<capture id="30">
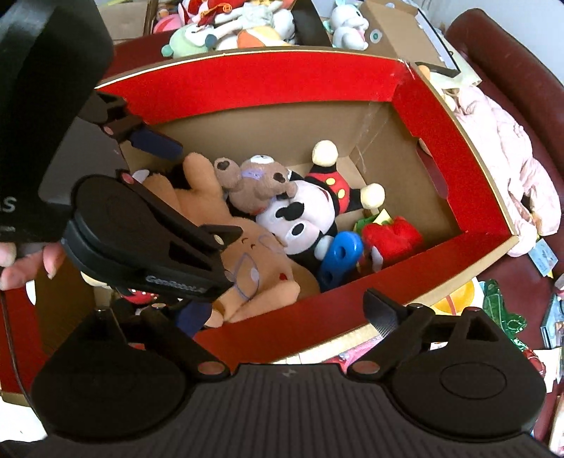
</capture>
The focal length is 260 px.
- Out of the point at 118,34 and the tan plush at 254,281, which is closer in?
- the tan plush at 254,281
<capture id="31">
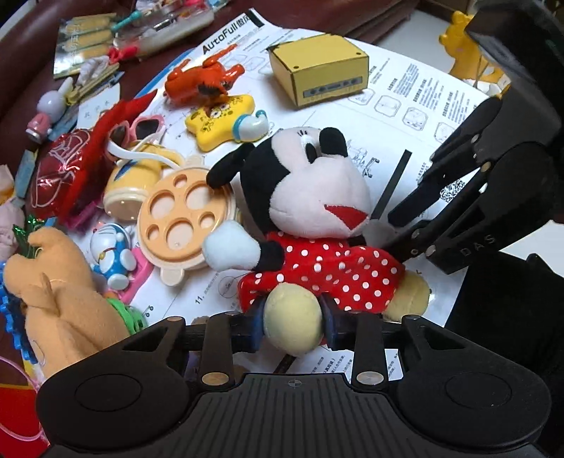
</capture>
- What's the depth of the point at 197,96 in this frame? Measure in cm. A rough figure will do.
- I'd say 31 centimetres.
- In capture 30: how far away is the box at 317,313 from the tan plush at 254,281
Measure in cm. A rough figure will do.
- About 6 centimetres.
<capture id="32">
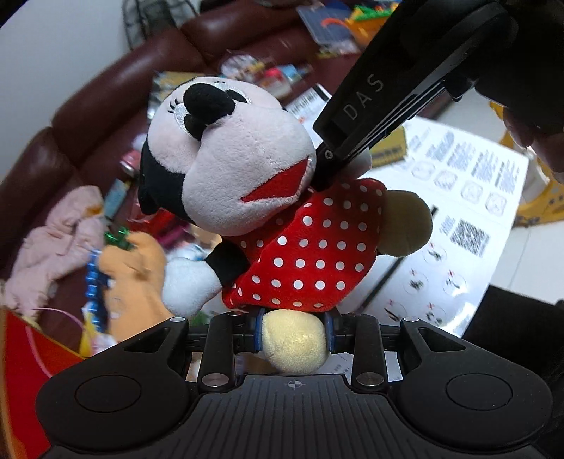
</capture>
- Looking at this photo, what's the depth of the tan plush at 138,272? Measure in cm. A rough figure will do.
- Approximately 23 centimetres.
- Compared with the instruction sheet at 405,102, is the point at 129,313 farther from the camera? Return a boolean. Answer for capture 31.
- false
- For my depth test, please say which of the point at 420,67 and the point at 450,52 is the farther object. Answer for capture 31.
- The point at 450,52 is farther.
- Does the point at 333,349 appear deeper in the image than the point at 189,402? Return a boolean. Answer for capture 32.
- true
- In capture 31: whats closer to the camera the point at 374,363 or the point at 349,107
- The point at 374,363 is nearer the lens.
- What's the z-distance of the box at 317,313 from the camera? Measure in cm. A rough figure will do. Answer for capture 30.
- It's 18 centimetres away.
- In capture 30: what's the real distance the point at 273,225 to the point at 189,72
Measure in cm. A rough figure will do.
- Roughly 19 centimetres.
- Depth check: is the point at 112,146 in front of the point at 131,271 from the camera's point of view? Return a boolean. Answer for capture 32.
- false
